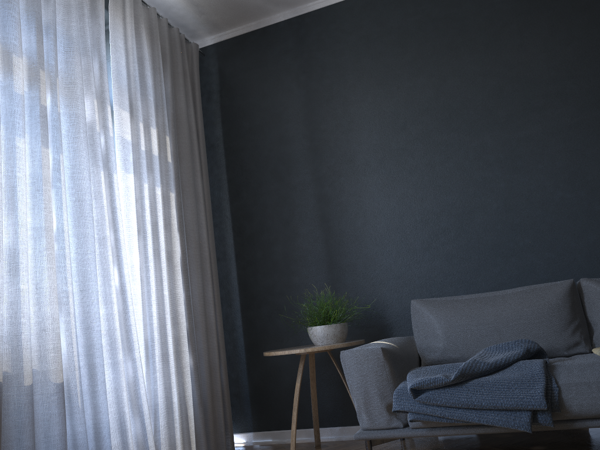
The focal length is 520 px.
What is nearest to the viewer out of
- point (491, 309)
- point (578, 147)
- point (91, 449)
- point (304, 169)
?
point (91, 449)

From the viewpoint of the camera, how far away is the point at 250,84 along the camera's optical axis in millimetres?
3848

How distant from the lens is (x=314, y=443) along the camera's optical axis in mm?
3165

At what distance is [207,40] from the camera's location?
13.2 feet

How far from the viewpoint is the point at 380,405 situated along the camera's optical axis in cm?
233

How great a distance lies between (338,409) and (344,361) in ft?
3.32

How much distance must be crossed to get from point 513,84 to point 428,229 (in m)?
1.04

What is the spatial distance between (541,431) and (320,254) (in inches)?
64.8

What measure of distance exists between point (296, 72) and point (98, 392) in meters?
2.53

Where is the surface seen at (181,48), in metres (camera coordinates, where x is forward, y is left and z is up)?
(3.51, 0.80, 1.25)

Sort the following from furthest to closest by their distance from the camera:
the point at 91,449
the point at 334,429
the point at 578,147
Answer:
the point at 334,429 → the point at 578,147 → the point at 91,449

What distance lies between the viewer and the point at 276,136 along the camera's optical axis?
12.2ft

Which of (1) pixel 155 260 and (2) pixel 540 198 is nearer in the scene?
(1) pixel 155 260

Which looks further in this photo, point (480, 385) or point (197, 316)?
point (197, 316)

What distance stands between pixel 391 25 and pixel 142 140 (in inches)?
73.9

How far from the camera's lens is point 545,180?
307 centimetres

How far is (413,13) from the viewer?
3.49 meters

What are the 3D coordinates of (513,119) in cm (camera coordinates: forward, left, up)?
(318, -131, 69)

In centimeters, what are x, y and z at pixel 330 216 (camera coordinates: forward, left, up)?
(350, -21, 11)

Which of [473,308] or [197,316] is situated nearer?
[473,308]

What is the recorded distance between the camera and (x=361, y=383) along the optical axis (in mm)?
2377

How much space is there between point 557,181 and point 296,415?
6.61 feet

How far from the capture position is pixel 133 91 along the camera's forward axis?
9.35 feet
